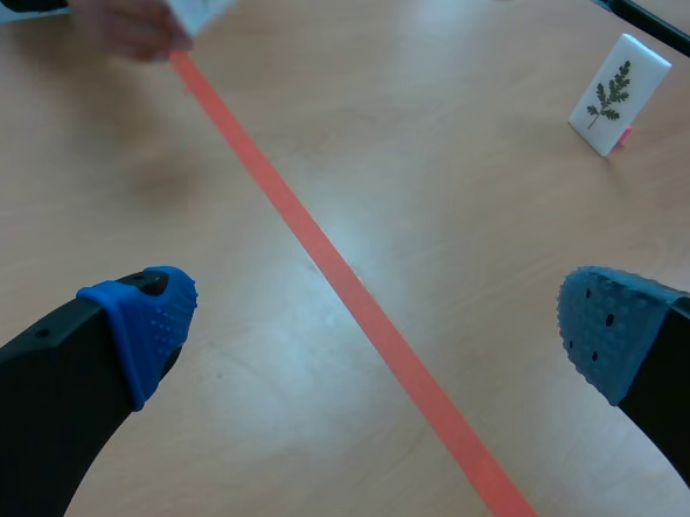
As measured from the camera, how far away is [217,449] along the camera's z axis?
238mm

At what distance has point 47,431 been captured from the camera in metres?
0.070

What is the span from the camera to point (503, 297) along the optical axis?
31.7 cm

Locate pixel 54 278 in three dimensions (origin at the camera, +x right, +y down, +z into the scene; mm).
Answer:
(-183, 12, 284)

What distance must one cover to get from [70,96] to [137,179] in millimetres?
122

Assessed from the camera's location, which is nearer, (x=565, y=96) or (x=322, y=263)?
(x=322, y=263)

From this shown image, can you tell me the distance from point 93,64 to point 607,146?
1.588ft

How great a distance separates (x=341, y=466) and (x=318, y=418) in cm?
2.8

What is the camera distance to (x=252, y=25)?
493mm

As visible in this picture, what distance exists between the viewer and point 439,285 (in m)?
0.316

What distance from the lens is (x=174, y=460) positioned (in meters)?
0.233

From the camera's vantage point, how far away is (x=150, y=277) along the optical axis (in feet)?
0.320

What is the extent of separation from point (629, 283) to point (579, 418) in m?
0.221

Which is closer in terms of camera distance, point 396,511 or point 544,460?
point 396,511

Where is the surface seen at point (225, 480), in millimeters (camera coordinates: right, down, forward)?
(-61, 113, 231)

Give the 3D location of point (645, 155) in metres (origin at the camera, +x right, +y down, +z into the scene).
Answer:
(0.292, -0.100, 0.447)

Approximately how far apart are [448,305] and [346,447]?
0.116 metres

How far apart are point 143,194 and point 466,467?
28.1cm

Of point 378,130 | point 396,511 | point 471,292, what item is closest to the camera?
point 396,511

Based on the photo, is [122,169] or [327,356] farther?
[122,169]

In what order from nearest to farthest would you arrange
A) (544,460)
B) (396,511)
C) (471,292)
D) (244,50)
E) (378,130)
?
(396,511)
(544,460)
(471,292)
(378,130)
(244,50)

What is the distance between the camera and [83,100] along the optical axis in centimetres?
38.7

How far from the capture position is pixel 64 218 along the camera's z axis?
1.024ft
